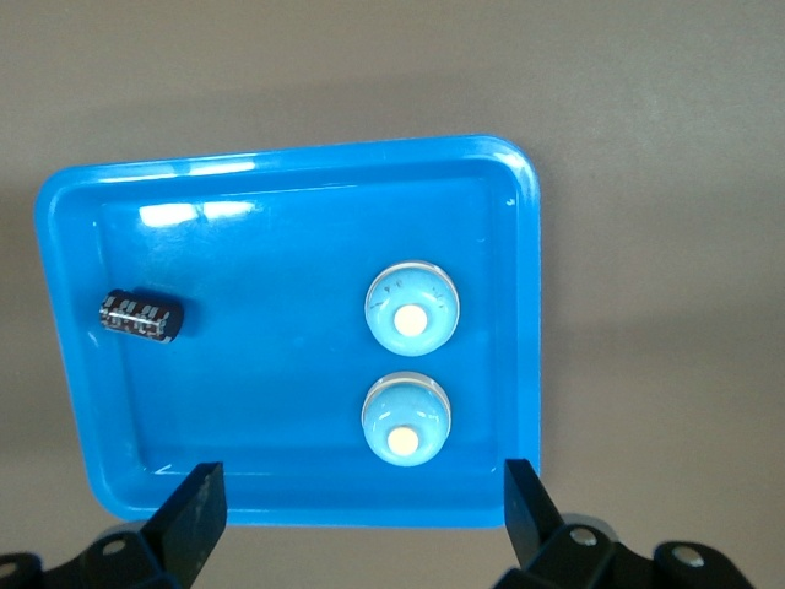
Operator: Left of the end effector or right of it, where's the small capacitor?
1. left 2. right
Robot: 1
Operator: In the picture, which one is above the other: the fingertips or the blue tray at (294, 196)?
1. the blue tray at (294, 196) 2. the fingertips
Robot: 1
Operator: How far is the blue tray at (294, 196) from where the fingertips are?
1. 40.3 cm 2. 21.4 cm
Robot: 2
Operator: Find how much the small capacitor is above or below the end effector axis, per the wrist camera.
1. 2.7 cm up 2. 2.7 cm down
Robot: 1
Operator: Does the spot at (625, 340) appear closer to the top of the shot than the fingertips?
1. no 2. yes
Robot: 2
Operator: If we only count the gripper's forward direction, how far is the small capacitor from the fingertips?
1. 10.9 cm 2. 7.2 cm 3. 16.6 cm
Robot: 3
